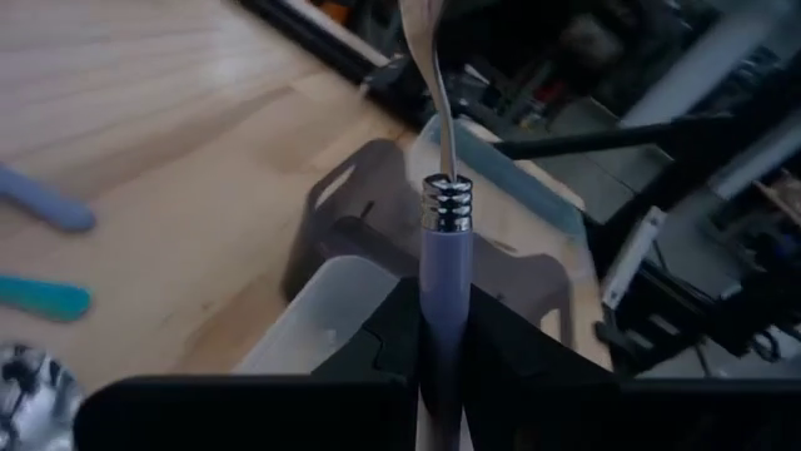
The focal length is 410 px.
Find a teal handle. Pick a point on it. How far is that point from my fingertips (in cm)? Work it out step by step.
Where the fingertips would meet: at (440, 300), depth: about 11.0 cm
Teal handle: at (56, 301), depth: about 20.6 cm
Forward = object depth - fingertip depth = 20.6 - 11.0 = 9.6 cm
Right of the fingertips: about -18.8 cm
Down from the fingertips: about 1.8 cm
Total distance = sqrt(forward^2 + right^2 + down^2) = sqrt(9.6^2 + (-18.8)^2 + 1.8^2) = 21.2 cm
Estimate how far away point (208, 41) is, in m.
0.459
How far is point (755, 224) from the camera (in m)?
4.267
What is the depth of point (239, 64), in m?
0.460
